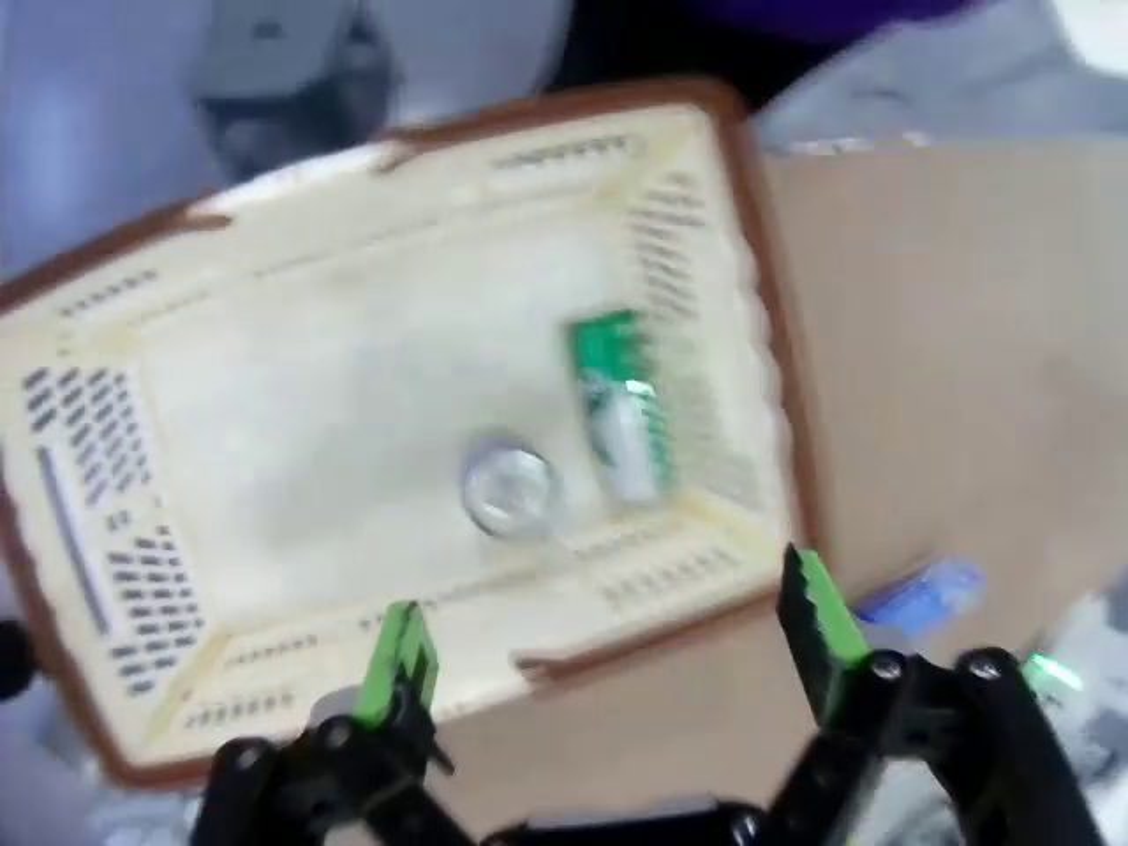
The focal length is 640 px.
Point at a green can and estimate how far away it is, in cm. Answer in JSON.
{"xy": [614, 404], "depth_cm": 41.9}
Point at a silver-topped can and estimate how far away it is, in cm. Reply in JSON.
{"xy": [506, 485], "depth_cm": 32.9}
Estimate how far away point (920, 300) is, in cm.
51.0
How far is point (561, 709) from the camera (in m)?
0.487
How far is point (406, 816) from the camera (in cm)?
8.0
